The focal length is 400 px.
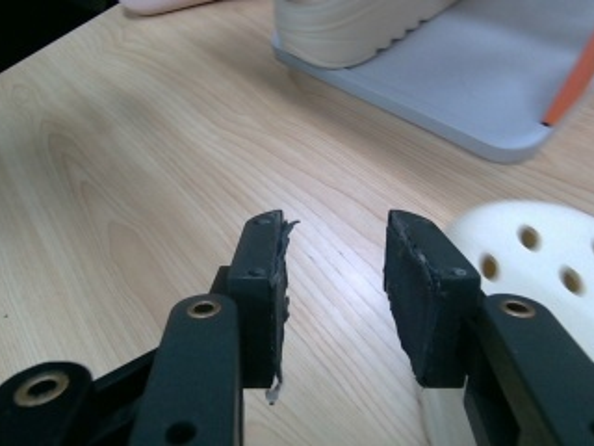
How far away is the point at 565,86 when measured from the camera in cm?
22.3

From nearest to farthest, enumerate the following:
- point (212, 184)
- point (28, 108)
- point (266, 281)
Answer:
point (266, 281)
point (212, 184)
point (28, 108)

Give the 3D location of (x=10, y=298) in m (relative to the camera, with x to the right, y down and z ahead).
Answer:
(-0.192, 0.050, 0.272)

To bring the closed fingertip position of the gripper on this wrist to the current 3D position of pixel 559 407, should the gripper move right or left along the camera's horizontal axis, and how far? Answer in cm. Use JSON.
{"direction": "right", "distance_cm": 2.1}

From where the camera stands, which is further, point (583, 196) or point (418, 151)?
point (418, 151)

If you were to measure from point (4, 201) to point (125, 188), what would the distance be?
0.112 meters

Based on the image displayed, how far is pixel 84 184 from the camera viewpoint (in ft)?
1.050

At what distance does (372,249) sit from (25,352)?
0.217m

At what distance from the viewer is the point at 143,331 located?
23.4cm

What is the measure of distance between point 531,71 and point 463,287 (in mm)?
259

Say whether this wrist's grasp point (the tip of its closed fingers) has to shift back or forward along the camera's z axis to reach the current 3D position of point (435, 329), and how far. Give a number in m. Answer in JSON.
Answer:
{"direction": "back", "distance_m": 0.039}

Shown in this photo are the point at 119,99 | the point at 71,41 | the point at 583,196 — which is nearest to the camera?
the point at 583,196

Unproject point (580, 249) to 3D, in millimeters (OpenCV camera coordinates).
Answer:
(99, 9, 139)

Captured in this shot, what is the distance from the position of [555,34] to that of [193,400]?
340mm

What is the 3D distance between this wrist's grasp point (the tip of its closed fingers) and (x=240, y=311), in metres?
0.043

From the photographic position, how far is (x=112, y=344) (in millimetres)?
235

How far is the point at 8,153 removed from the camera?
1.215 feet

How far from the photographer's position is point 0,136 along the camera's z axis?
1.279 feet

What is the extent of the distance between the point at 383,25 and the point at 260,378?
28.9 cm

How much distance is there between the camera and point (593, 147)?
0.769 feet

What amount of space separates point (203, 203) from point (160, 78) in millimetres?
171

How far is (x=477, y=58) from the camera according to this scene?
0.933 ft

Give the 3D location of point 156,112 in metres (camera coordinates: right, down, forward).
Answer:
(-0.122, -0.096, 0.353)

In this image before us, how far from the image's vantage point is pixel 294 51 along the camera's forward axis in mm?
309

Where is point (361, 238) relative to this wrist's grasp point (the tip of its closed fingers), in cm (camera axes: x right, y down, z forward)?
(2.7, 0.3, 12.4)

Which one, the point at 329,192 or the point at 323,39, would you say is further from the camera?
the point at 323,39

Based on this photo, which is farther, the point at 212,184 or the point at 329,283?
the point at 212,184
